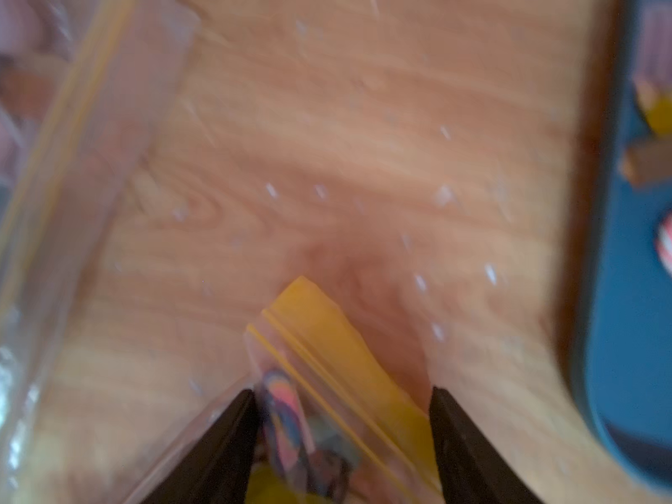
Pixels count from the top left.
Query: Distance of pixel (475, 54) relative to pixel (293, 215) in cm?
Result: 9.2
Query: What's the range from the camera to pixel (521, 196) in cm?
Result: 10.5
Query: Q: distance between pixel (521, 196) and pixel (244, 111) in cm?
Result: 10.8
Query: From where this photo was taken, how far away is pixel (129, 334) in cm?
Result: 10.0
